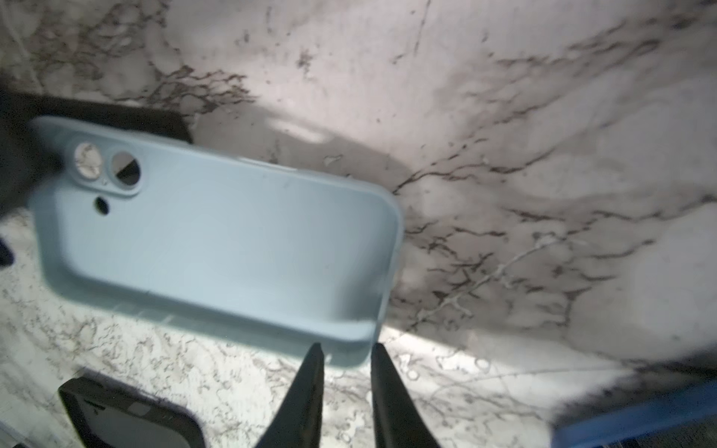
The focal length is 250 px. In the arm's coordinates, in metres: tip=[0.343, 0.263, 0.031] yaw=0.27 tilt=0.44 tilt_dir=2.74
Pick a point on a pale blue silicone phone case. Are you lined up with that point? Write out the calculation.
Pale blue silicone phone case: pixel (245, 251)
Spot straight below the gripper: (357, 332)
Gap right in the image ≈ -0.048 m
Gap up in the image ≈ 0.031 m
Image right, in the arm's axes = (cos(yaw), sin(yaw)) = (cos(0.27), sin(0.27)) = (0.964, 0.267)
Image up, in the arm's axes = (-sin(yaw), cos(yaw)) = (-0.267, 0.964)
Move = gap right × image right + gap up × image up = -0.048 × (0.964, 0.267) + 0.031 × (-0.267, 0.964) = (-0.055, 0.017) m
Target = tip + move = (0.343, 0.263) + (-0.055, 0.017) = (0.288, 0.280) m
Distance to move = √((-0.055)² + 0.017²) = 0.058 m
Lined up (within 0.02 m)? 0.058 ≥ 0.02, so no
